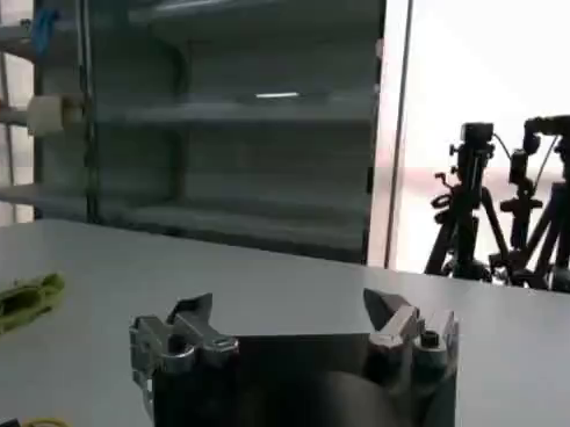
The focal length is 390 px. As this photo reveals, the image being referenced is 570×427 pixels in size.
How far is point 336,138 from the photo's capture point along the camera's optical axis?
4.680 feet

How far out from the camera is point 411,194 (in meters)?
1.409

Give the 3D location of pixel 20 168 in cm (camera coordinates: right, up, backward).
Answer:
(-171.4, 28.9, -245.9)

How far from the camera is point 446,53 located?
1368 millimetres

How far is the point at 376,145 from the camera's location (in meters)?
0.936

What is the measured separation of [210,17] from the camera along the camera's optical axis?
129.2 centimetres

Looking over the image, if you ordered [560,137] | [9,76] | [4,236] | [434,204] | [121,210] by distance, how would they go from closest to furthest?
[4,236], [560,137], [434,204], [121,210], [9,76]

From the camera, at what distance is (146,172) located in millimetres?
1522

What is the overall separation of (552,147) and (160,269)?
1.155 m

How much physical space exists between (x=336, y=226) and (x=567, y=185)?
2.087 feet

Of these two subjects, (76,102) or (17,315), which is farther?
(76,102)

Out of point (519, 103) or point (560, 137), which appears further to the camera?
point (519, 103)

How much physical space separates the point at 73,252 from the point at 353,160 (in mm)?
1001

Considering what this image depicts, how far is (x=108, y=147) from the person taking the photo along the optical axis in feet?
4.405

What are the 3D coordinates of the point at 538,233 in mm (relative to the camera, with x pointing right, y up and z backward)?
(706, -57, -1069)

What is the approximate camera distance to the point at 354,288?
0.545m

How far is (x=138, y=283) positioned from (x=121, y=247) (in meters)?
0.208

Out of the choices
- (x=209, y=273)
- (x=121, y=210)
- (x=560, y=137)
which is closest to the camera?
(x=209, y=273)

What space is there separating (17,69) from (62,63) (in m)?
0.680

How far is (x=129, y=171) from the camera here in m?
1.437

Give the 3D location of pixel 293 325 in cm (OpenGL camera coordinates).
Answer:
(0.9, -12.5, -42.9)

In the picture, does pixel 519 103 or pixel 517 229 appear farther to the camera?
pixel 519 103

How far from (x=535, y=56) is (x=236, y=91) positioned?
1.099 meters
